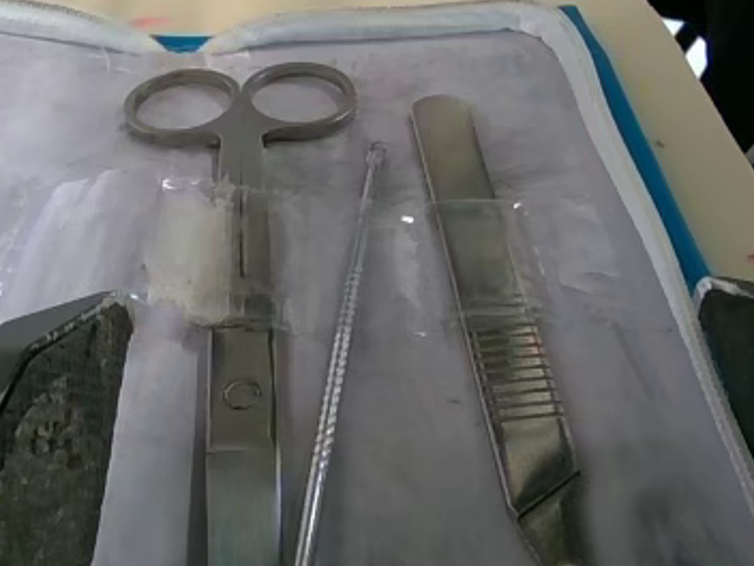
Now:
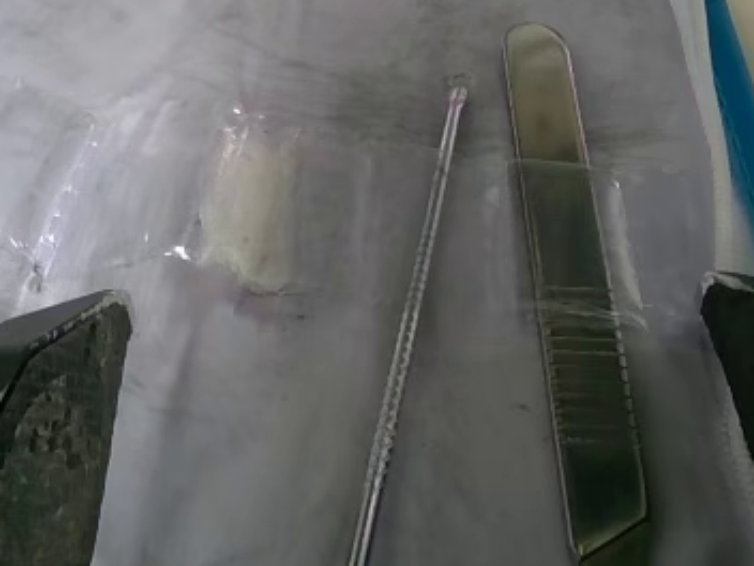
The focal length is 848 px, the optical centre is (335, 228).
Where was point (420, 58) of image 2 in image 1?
[340, 124]
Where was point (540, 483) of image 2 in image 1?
[475, 464]
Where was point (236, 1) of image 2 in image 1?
[168, 86]
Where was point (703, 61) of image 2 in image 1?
[591, 105]
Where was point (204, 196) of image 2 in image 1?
[147, 252]
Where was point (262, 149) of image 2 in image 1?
[199, 205]
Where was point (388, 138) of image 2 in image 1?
[315, 191]
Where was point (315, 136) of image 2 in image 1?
[248, 194]
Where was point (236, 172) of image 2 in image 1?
[176, 230]
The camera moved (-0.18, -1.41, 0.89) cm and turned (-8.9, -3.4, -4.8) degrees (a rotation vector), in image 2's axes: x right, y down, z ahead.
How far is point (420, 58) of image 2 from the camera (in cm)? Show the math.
Same point in image 1: (340, 124)
Lens distortion: small
Without the rotation = (340, 124) rotated by (8.9, 3.4, 4.8) degrees = (406, -11)
Parallax in y = -11 - 58 = -69 px
Pixels from centre = -11 - 228 = -239 px
Depth = (focal length × move down - pixels from centre × move ahead) / parallax = (848 × (-1.41) - (-239) × 0.89) / (-69) = (-1195.68 - (-212.71)) / (-69) = -982.97 / (-69) = 14.2 cm
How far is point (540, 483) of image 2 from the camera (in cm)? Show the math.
Same point in image 1: (475, 464)
Lens distortion: small
Without the rotation = (475, 464) rotated by (8.9, 3.4, 4.8) degrees = (508, 341)
Parallax in y = 341 - 483 = -142 px
Pixels from centre = 341 - 228 = 113 px
Depth = (focal length × move down - pixels from centre × move ahead) / parallax = (848 × (-1.41) - 113 × 0.89) / (-142) = (-1195.68 - 100.57) / (-142) = -1296.25 / (-142) = 9.1 cm
